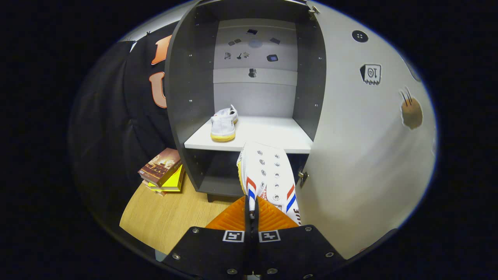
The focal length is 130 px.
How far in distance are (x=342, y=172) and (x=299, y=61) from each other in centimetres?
44.6

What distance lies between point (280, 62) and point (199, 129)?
1.310ft

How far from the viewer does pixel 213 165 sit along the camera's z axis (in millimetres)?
452

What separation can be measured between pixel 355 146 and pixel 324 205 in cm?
15.3

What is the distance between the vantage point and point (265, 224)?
8.6 centimetres

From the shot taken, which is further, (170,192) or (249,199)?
(170,192)

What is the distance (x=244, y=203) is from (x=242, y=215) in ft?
0.068

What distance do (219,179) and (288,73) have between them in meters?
0.501

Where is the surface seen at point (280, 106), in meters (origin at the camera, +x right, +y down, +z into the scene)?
(0.111, -0.173, 0.474)

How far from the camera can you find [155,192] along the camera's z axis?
1.370 ft

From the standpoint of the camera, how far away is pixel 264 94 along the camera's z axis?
0.447 meters

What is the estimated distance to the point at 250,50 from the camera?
352 millimetres

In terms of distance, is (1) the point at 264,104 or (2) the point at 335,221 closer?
(2) the point at 335,221

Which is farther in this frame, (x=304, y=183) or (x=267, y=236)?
(x=304, y=183)

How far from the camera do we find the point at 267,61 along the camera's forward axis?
0.376 m

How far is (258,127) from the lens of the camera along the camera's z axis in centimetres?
38.3

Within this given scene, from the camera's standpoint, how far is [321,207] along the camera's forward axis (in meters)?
0.212

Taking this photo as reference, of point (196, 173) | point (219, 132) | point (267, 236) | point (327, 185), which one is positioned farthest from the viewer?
point (196, 173)

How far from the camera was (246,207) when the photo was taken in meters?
0.114

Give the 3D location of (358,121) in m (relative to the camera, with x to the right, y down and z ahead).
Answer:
(0.154, -0.040, 0.135)

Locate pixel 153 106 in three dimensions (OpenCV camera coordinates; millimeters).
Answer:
(-581, -259, 552)

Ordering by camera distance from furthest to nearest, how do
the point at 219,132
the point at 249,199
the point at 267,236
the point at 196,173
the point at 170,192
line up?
1. the point at 170,192
2. the point at 196,173
3. the point at 219,132
4. the point at 249,199
5. the point at 267,236

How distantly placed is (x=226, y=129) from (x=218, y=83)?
0.913ft
